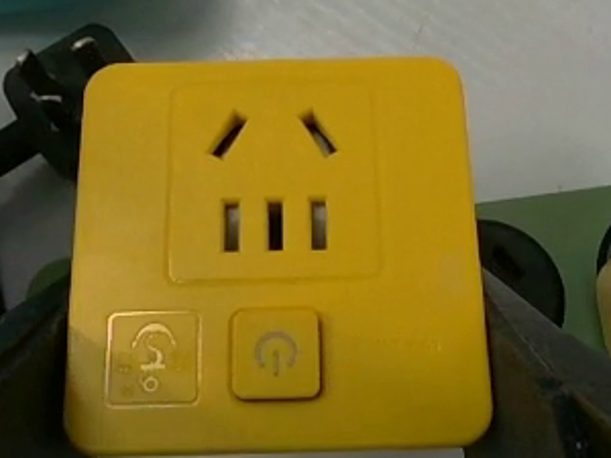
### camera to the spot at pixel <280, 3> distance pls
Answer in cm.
The camera is 23.2 cm from the spot at pixel <280, 3>.

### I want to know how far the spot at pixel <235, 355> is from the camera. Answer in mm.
109 mm or so.

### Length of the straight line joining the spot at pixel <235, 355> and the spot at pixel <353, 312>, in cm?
roughly 1.7 cm

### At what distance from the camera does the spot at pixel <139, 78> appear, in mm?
It's about 123 mm away.

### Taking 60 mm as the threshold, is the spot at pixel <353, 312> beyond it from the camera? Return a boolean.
True

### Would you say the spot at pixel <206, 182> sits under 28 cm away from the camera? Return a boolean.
True

